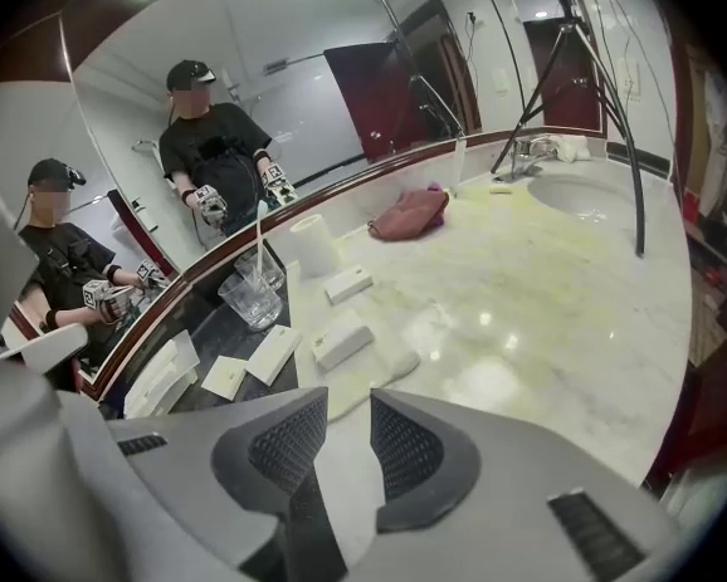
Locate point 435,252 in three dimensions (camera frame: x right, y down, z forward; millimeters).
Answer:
(123, -66, 309)

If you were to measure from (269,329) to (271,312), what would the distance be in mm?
31

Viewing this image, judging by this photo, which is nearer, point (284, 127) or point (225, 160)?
point (225, 160)

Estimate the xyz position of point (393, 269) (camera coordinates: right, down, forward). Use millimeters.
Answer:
(49, -35, 311)

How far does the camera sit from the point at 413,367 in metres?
0.18

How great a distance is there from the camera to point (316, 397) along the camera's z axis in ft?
0.27

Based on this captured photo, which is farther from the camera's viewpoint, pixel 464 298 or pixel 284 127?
pixel 284 127

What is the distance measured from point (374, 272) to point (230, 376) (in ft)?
0.93

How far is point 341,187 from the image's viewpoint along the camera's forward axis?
409 mm

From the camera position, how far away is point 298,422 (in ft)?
0.21

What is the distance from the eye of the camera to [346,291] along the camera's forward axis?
28.7cm

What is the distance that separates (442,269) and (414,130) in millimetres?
1931

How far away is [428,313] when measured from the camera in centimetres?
22.5

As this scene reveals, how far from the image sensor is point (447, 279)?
0.26 metres

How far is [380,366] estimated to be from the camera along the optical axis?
19.4cm

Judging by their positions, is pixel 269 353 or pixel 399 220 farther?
pixel 399 220

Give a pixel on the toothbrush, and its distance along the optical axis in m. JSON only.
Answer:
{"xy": [381, 372], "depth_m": 0.188}

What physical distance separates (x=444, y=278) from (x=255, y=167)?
99.6cm
